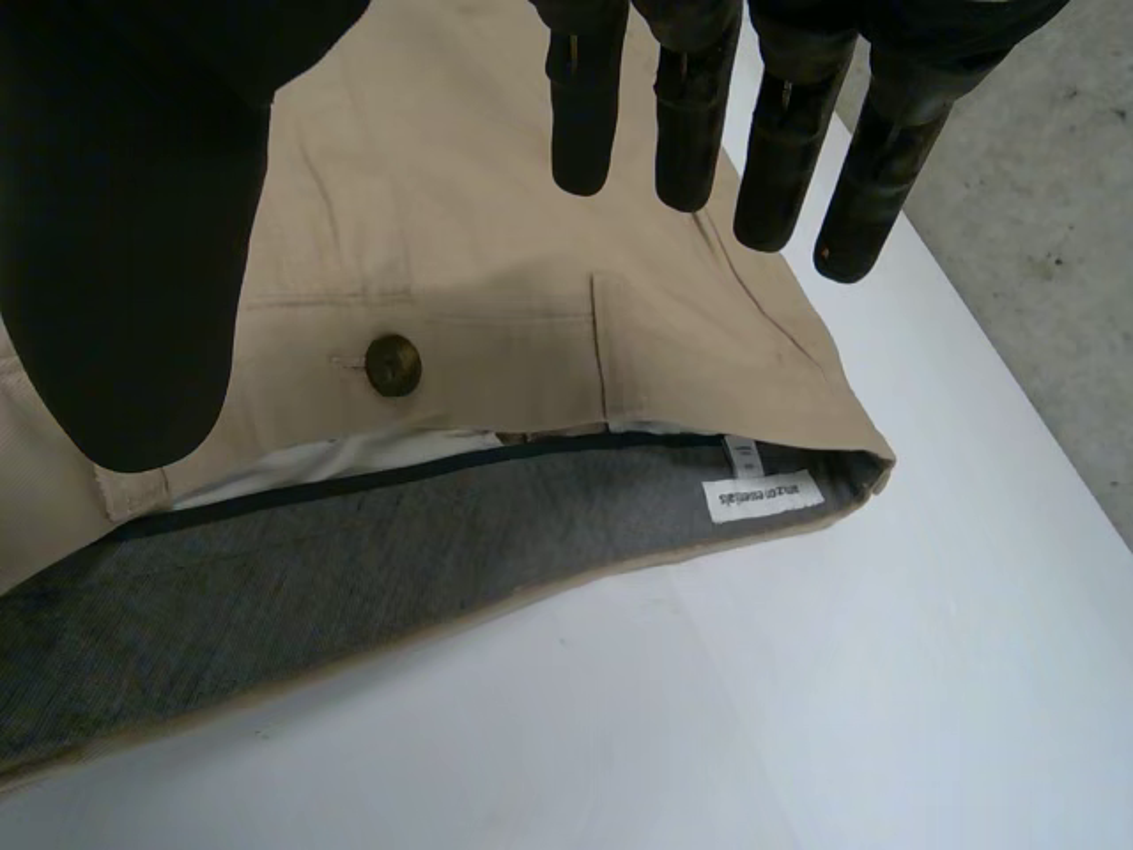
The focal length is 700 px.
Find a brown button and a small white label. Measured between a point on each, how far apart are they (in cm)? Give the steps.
Brown button: pixel (392, 363), depth ≈ 21.8 cm
Small white label: pixel (762, 496), depth ≈ 29.4 cm
Offset across the image ≈ 14.6 cm
Depth offset = 29.4 - 21.8 = 7.6 cm
Total distance = sqrt(offset across the image^2 + depth offset^2) = sqrt(14.6^2 + 7.6^2) = 16.5 cm
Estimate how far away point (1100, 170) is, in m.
0.57
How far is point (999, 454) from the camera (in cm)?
50.4
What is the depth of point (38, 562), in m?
0.15
